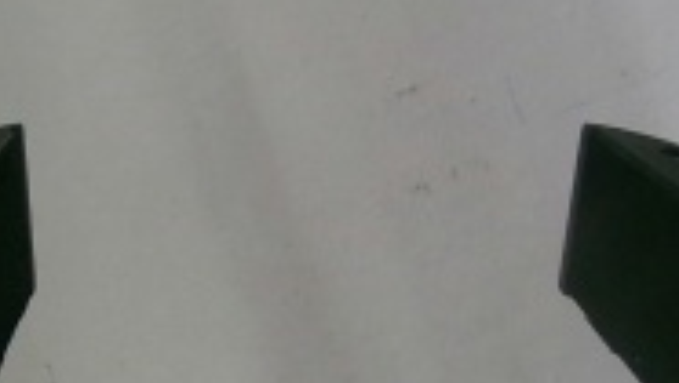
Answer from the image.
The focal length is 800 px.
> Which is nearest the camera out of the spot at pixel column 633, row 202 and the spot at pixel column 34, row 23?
the spot at pixel column 633, row 202
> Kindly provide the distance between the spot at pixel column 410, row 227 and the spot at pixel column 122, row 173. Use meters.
0.081 metres
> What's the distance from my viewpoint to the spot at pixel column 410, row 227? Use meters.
0.227 metres
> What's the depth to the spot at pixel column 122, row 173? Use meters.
0.212 metres
